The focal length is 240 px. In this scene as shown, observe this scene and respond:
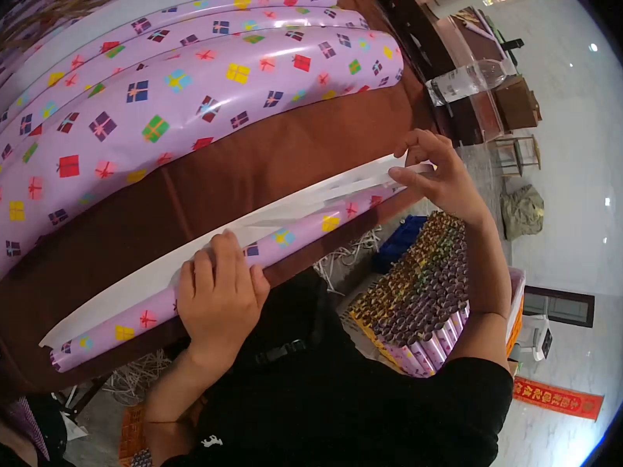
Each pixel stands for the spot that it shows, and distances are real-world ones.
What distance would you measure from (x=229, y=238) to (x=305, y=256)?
0.337 feet

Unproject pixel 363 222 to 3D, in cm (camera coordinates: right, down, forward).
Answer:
(7.6, -1.6, 34.0)

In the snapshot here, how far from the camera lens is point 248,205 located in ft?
0.861

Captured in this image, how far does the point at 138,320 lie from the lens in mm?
180

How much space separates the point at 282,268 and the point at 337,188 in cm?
11.5

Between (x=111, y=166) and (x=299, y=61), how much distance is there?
0.223m

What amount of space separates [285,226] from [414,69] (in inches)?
18.23

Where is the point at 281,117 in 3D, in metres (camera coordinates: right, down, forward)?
(-0.036, -0.143, 0.269)

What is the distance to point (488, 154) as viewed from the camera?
231.6 centimetres

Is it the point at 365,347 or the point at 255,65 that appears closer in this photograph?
the point at 255,65

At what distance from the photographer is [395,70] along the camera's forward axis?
1.050 feet

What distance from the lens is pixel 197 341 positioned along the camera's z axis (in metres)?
0.203

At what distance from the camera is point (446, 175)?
0.220 m

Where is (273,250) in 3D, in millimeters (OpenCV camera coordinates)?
(-39, 18, 249)

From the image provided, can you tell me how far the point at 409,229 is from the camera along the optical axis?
1.511 m

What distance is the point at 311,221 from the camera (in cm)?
27.1

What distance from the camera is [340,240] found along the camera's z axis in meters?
0.323

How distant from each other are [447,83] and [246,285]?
521mm

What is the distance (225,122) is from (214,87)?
4.4 centimetres
